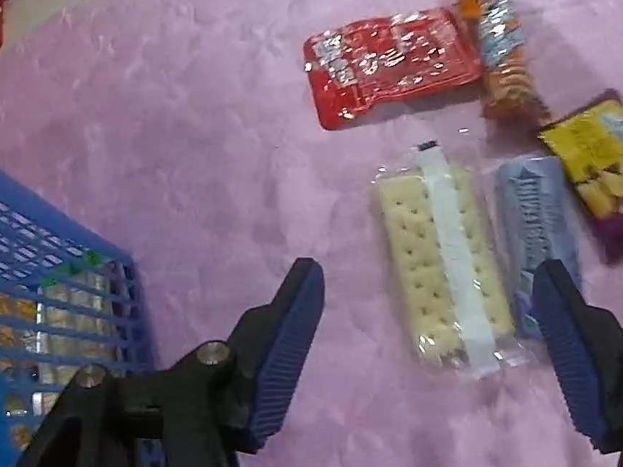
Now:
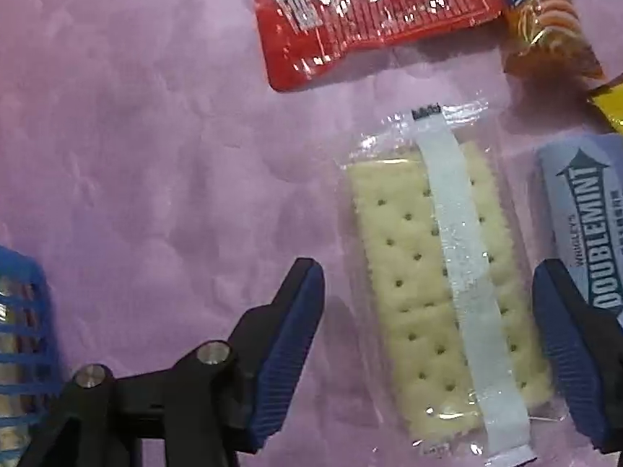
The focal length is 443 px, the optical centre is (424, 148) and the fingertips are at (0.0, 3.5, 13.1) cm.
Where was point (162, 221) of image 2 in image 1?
[241, 219]
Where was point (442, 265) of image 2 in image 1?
[436, 241]
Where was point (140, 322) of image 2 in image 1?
[222, 291]
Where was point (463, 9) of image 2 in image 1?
[455, 72]
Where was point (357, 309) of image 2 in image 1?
[381, 270]
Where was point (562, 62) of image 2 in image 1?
[519, 109]
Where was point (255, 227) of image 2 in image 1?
[313, 221]
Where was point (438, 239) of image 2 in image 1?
[433, 225]
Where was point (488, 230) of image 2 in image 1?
[467, 219]
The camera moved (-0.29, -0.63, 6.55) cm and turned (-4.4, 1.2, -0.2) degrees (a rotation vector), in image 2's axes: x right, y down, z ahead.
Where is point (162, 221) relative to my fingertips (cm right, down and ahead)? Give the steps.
Same point in image 1: (241, 219)
Lens distortion: too large to triangulate
Depth by eye ≈ 12.4 cm
Right of the camera ≈ -8.5 cm
Down from the camera ≈ 2.4 cm
Offset = (right, down, depth) − fingertips = (-8.5, 2.4, 12.4) − (0.0, 3.5, 13.1) = (-8.5, -1.1, -0.7) cm
If I closed now, would that point be between the fingertips? no
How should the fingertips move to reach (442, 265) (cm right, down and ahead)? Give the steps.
Same point in image 1: (436, 241)
Lens distortion: small
Corrected for the turn = (436, 241) rotated by (4.4, -1.2, 0.2) degrees = (426, 206)
Disparity in y = 206 − 265 = -59 px
Pixels from centre = 206 − 148 = 58 px
Depth = (focal length × move down − pixels from centre × move ahead) / disparity = (443 × (-0.63) − 58 × 6.55) / (-59) = (-279.09 − 379.9) / (-59) = -658.99 / (-59) = 11.2 cm
Right of the camera = (x − centre x) × depth / focal length = (442 − 424) × 11.2 / 443 = 0.5 cm
Down from the camera = (y − centre y) × depth / focal length = (265 − 148) × 11.2 / 443 = 3.0 cm
Offset = (right, down, depth) − fingertips = (0.5, 3.0, 11.2) − (0.0, 3.5, 13.1) = (0.5, -0.5, -1.9) cm
If I closed now, would that point be between the fingertips? yes
